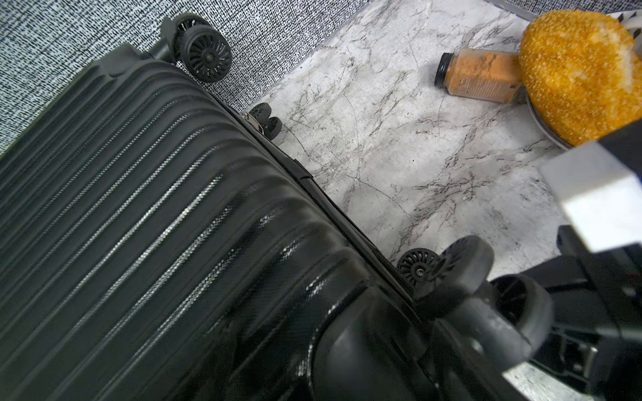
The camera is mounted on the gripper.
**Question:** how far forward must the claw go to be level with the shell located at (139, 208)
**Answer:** 0.051 metres or so.

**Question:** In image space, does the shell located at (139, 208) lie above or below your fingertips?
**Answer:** The shell located at (139, 208) appears above the fingertips in the photo.

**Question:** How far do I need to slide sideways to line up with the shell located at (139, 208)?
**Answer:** 0.107 metres to the left, approximately.

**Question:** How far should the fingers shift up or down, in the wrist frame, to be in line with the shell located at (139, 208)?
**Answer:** Around 0.028 metres up, I think.

